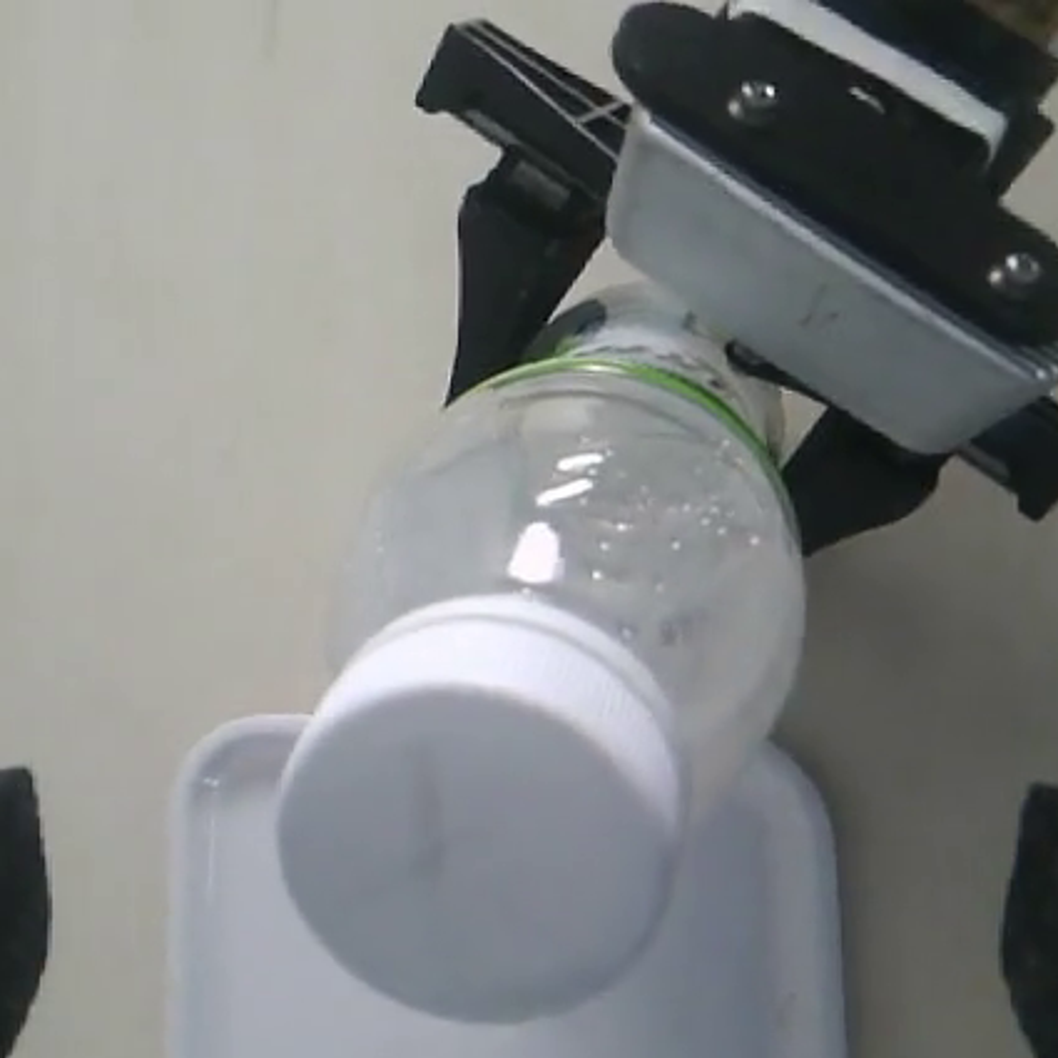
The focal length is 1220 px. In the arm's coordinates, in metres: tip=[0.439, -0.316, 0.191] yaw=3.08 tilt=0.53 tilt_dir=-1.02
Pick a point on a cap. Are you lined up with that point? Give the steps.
Cap: at (476, 810)
Where the gripper would land: (545, 868)
Error right in the image ≈ -0.003 m
Error up in the image ≈ 0.008 m
Image right, in the arm's axes = (cos(yaw), sin(yaw)) = (cos(3.08), sin(3.08)) = (-0.998, 0.062)
Image up, in the arm's axes = (-sin(yaw), cos(yaw)) = (-0.062, -0.998)
Move = error right × image right + error up × image up = -0.003 × (-0.998, 0.062) + 0.008 × (-0.062, -0.998) = (0.002, -0.008) m
Goal = tip + move = (0.439, -0.316) + (0.002, -0.008) = (0.441, -0.324) m
Length of the move = √(0.002² + (-0.008)²) = 0.008 m
Lined up (within 0.02 m)? 0.008 < 0.02, so yes
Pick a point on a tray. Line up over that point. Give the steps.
Tray: at (222, 1044)
Where the gripper would land: (545, 868)
Error right in the image ≈ -0.166 m
Error up in the image ≈ -0.099 m
Image right, in the arm's axes = (cos(yaw), sin(yaw)) = (cos(3.08), sin(3.08)) = (-0.998, 0.062)
Image up, in the arm's axes = (-sin(yaw), cos(yaw)) = (-0.062, -0.998)
Move = error right × image right + error up × image up = -0.166 × (-0.998, 0.062) + (-0.099) × (-0.062, -0.998) = (0.172, 0.089) m
Goal = tip + move = (0.439, -0.316) + (0.172, 0.089) = (0.611, -0.227) m
Length of the move = √(0.172² + 0.089²) = 0.194 m
Lined up to begin with (within 0.02 m)? 0.194 ≥ 0.02, so no
